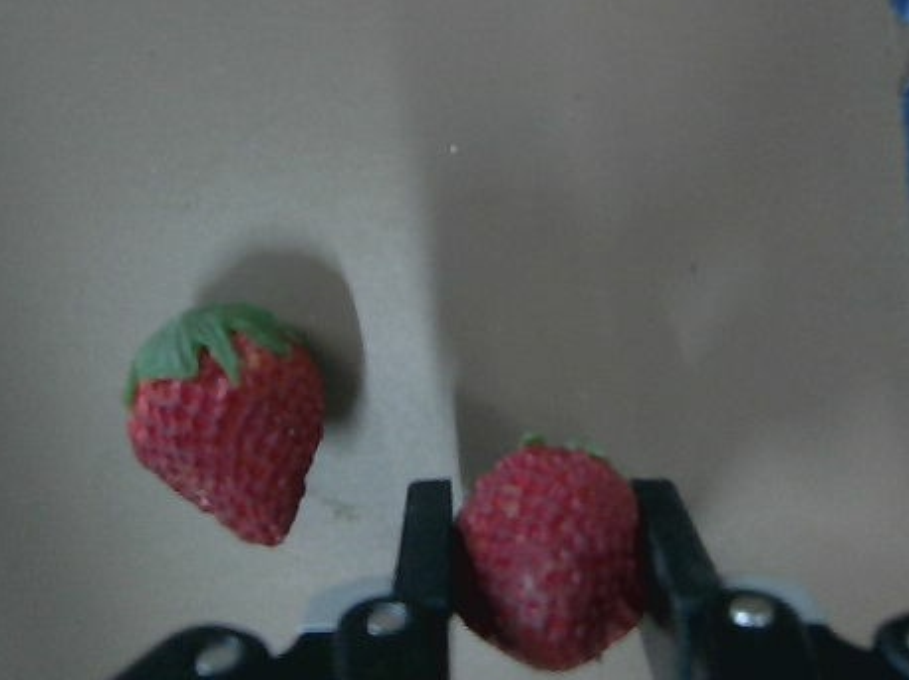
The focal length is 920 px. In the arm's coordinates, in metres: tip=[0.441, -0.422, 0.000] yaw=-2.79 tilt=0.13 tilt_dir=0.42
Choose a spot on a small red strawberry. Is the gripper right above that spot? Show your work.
Small red strawberry: at (223, 397)
Where the gripper would land: (541, 539)
Offset right in the image ~ -0.047 m
Offset up in the image ~ 0.031 m
Image right, in the arm's axes = (cos(yaw), sin(yaw)) = (cos(-2.79), sin(-2.79)) = (-0.939, -0.344)
Image up, in the arm's axes = (-sin(yaw), cos(yaw)) = (0.344, -0.939)
Move = offset right * image right + offset up * image up = -0.047 * (-0.939, -0.344) + 0.031 * (0.344, -0.939) = (0.055, -0.013) m
New position = tip + move = (0.441, -0.422) + (0.055, -0.013) = (0.496, -0.435) m
Length of the move = sqrt(0.055**2 + (-0.013)**2) = 0.057 m
Lined up (within 0.02 m)? 0.057 >= 0.02, so no
